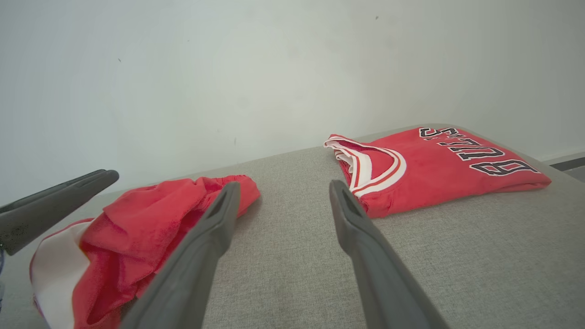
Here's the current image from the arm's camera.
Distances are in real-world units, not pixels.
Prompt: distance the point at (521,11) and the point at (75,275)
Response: around 35 inches

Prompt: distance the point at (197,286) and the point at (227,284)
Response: around 6 inches

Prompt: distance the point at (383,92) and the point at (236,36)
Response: around 14 inches

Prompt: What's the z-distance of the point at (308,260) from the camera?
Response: around 8 inches

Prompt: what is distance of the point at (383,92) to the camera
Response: around 22 inches

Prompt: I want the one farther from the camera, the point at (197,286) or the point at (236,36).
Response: the point at (236,36)

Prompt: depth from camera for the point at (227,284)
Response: around 8 inches

